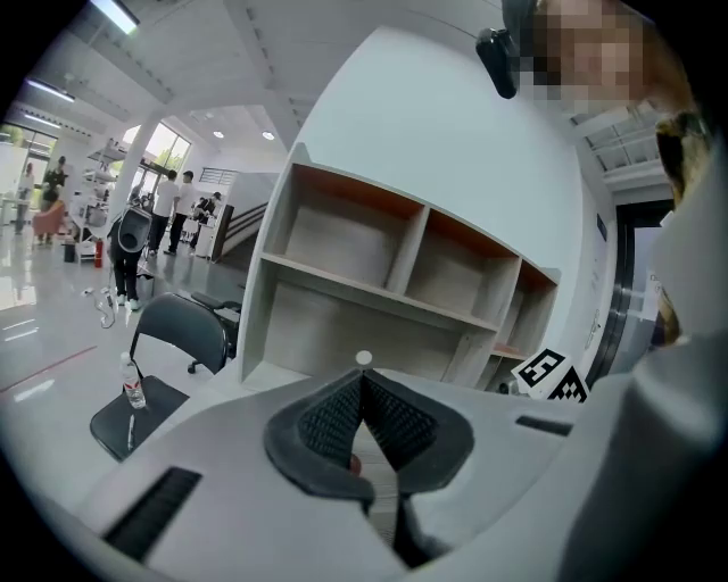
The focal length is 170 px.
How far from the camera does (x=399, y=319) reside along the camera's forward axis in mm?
507

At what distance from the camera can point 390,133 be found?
433 millimetres

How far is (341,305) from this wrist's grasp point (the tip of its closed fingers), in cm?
38.3

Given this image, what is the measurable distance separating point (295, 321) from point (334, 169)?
16.20 inches

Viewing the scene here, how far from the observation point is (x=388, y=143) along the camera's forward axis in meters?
0.437

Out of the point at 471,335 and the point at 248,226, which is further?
the point at 248,226

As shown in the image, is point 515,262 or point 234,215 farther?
point 234,215

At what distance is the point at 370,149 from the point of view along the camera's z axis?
0.436 metres

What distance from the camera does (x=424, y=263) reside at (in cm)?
49.1

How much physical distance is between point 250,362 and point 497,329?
0.681 m

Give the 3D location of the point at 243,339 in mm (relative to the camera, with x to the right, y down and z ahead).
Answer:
(-277, 119, 344)

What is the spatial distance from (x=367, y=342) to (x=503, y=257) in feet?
1.616

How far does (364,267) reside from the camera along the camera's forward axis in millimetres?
478

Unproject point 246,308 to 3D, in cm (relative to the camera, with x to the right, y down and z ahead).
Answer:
(-25.7, 4.5, 33.5)

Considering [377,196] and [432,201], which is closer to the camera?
[377,196]

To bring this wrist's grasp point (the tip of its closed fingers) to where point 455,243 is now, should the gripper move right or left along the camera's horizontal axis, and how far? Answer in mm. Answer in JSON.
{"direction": "right", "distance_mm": 281}

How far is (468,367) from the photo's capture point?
454 mm

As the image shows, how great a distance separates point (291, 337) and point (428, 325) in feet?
1.393

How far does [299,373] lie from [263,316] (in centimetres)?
22.4

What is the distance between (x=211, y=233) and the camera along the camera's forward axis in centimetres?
317.5

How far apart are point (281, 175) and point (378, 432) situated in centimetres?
43.8

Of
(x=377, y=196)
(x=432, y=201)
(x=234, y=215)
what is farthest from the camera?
(x=234, y=215)

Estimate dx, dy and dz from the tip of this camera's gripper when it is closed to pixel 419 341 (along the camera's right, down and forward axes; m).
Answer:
(0.172, 0.118, 0.413)

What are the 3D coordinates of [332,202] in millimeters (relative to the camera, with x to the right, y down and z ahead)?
(-85, -239, 446)

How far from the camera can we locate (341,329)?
498 mm

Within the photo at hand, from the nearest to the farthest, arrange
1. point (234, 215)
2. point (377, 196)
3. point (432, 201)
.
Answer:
point (377, 196) < point (432, 201) < point (234, 215)

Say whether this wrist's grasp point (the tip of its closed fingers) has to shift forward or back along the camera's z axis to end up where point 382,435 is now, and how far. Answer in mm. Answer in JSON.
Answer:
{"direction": "back", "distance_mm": 29}
